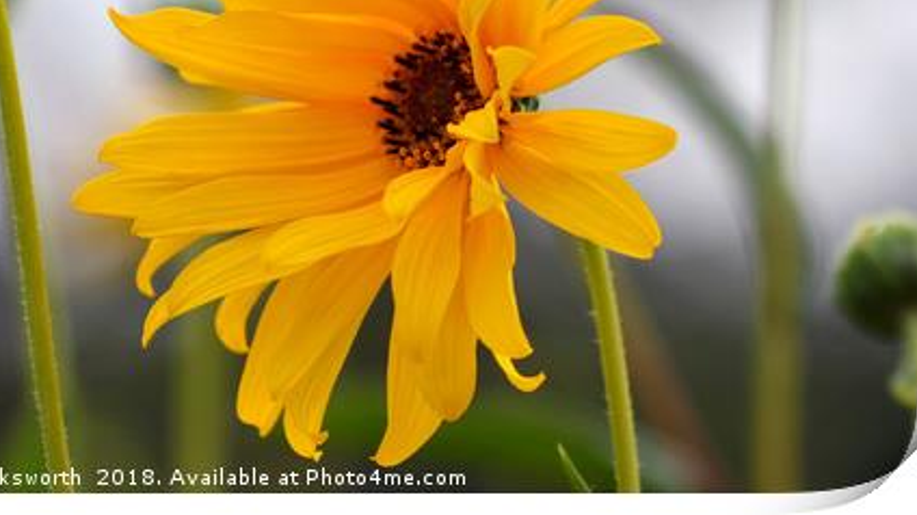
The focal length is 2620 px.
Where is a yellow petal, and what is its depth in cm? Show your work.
Position in the image: (269, 53)
Opposite edges: (120, 29), (388, 65)
Size in pixels = sqrt((388 - 120)^2 + (65 - 29)^2) = 270 px
Physical size ≈ 3.1 cm
Depth = focal length * physical size / size in pixels = 2620 * 3.1 / 270 = 30.1 cm
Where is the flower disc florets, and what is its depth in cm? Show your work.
Position in the image: (427, 98)
Opposite edges: (403, 165), (450, 33)
Size in pixels = sqrt((450 - 403)^2 + (165 - 33)^2) = 140 px
Physical size ≈ 1.7 cm
Depth = focal length * physical size / size in pixels = 2620 * 1.7 / 140 = 31.8 cm
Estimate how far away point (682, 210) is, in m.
0.368
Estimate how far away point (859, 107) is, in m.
0.379
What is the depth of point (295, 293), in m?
0.289
